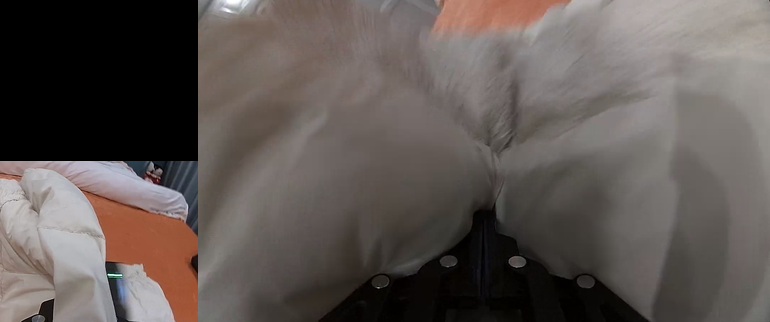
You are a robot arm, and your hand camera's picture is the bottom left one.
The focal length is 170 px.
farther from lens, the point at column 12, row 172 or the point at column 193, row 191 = The point at column 193, row 191
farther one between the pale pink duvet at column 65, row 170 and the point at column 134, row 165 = The point at column 134, row 165
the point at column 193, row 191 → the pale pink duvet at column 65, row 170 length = 60.3 inches
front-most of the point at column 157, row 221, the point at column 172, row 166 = The point at column 157, row 221
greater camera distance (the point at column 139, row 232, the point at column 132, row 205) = The point at column 132, row 205
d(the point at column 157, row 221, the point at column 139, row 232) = 12.6 inches
